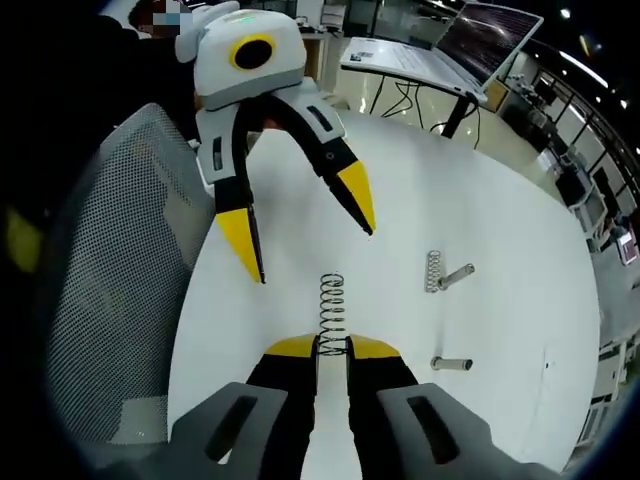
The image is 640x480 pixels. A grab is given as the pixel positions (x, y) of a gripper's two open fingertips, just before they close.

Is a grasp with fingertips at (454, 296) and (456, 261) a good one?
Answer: Yes

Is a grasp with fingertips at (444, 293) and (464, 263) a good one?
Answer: Yes

